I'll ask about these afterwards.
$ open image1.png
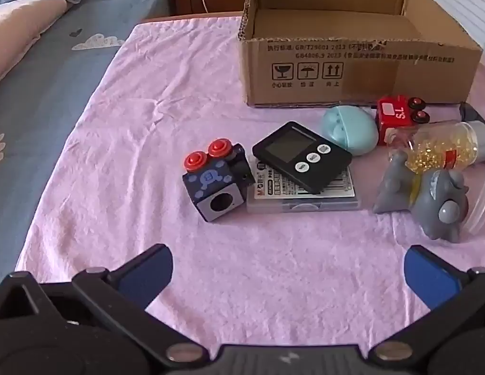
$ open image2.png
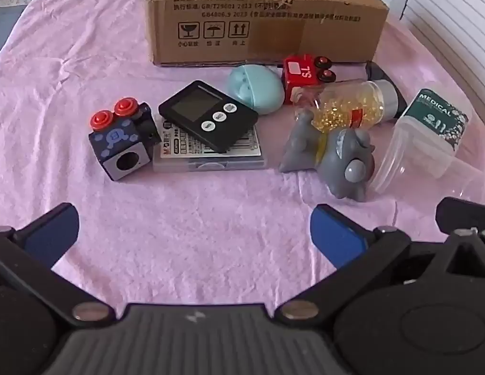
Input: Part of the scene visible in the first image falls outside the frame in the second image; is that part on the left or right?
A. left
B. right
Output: A. left
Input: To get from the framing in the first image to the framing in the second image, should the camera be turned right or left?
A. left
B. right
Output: B. right
